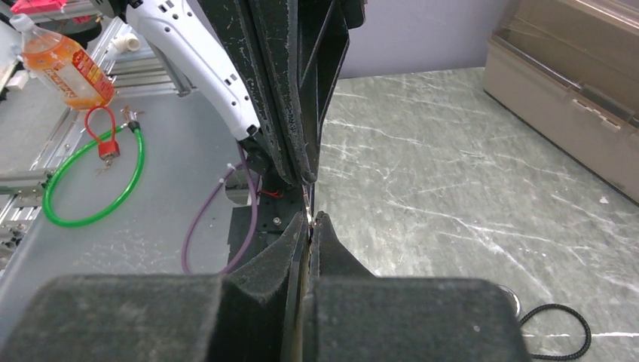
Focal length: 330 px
<question>Is point 357,264 at less than 6.7 centimeters from the camera? Yes or no?</question>
<answer>No.</answer>
<question>Point 586,327 and point 559,164: which of them is farther from the lens?</question>
<answer>For point 586,327 versus point 559,164, the deeper object is point 559,164.</answer>
<question>I'd like to know the distance between point 454,142 and point 249,216. A rough figure will do.</question>
<answer>Going straight from point 454,142 to point 249,216 covers 37 centimeters.</answer>
<question>For this image, is point 249,216 less than 30 centimeters away from the camera? Yes or no?</question>
<answer>No.</answer>
<question>How far off is point 218,195 from point 586,327? A rough figure will do.</question>
<answer>Taking depth into account, point 586,327 and point 218,195 are 55 centimeters apart.</answer>
